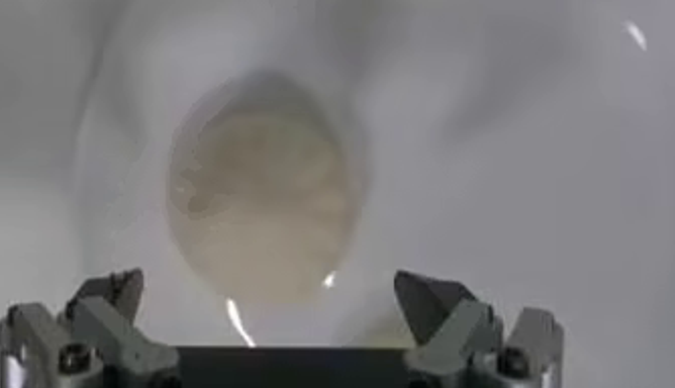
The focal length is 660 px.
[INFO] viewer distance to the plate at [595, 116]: 322 mm
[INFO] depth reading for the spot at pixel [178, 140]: 283 mm
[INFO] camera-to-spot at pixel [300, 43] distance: 290 mm
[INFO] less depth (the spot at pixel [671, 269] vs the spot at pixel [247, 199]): the spot at pixel [247, 199]
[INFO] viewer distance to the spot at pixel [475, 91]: 311 mm
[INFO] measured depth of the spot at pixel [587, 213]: 330 mm
